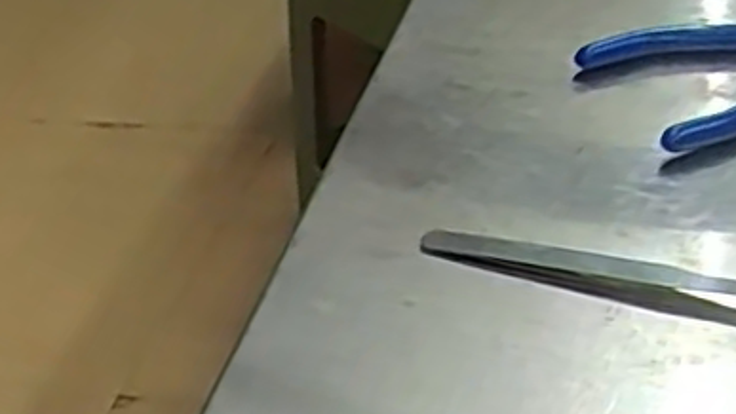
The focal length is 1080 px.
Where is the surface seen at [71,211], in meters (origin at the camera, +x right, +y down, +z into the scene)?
(-0.456, 0.007, 1.687)

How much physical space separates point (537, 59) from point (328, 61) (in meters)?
0.79

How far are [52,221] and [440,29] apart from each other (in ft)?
4.33

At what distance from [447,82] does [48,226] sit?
1.33m

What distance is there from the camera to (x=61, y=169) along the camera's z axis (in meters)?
1.74

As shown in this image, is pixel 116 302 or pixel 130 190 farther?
pixel 130 190

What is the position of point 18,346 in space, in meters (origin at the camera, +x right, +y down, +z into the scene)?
(-0.449, 0.180, 1.416)

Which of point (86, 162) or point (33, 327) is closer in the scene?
point (33, 327)

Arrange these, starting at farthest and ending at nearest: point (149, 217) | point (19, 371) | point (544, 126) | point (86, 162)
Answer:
point (86, 162)
point (149, 217)
point (19, 371)
point (544, 126)

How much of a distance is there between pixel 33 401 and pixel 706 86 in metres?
1.14

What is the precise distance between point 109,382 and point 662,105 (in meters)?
1.03

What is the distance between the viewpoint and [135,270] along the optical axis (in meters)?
1.47

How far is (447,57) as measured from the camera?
44.6cm

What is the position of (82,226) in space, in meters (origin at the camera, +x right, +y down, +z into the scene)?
(-0.429, 0.030, 1.651)

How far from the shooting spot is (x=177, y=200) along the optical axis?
1.53 m

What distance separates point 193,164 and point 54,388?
0.38m

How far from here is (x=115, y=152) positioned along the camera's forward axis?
1.70 meters

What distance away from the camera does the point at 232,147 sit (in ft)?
5.09

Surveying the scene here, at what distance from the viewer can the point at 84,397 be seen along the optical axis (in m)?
1.33

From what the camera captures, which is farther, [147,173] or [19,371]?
[147,173]

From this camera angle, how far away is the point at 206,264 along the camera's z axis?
1.37 m

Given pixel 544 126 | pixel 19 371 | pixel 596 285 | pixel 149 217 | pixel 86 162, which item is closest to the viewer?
pixel 596 285

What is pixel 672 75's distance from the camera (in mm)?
422
